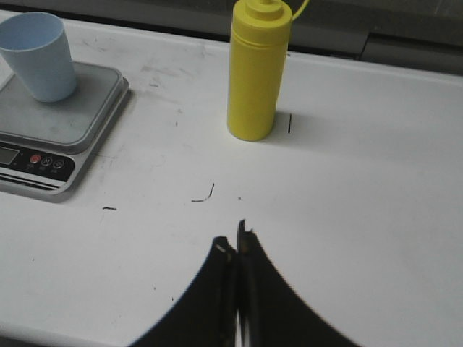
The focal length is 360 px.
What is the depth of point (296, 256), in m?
0.378
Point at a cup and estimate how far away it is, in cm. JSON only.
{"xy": [31, 56], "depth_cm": 38.1}
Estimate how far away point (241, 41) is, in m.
0.357
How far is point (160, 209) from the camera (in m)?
0.407
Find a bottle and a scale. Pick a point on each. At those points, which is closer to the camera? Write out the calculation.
Bottle: pixel (261, 24), depth ≈ 34.2 cm
Scale: pixel (51, 140), depth ≈ 41.4 cm
Compare the depths: 34.2 < 41.4
Closer: bottle
